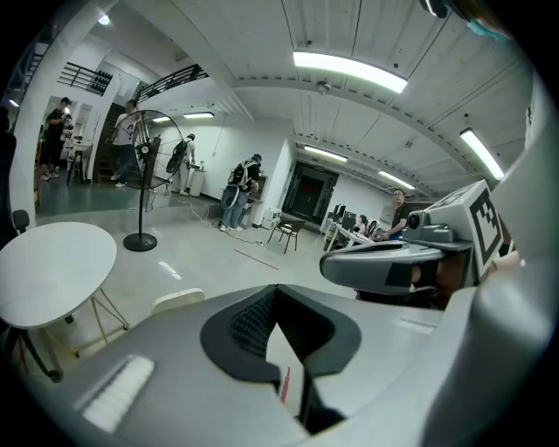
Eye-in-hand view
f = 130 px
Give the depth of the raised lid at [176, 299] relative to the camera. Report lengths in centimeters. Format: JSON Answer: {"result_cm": 28}
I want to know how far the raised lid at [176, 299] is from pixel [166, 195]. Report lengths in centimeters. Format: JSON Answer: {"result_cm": 303}
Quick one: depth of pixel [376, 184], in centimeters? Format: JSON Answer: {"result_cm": 413}
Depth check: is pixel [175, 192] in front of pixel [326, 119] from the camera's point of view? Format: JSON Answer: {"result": false}
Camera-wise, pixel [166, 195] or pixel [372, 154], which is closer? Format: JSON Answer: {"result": "pixel [166, 195]"}
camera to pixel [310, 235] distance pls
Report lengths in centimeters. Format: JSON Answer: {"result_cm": 440}
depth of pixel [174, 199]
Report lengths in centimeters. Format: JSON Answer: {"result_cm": 224}
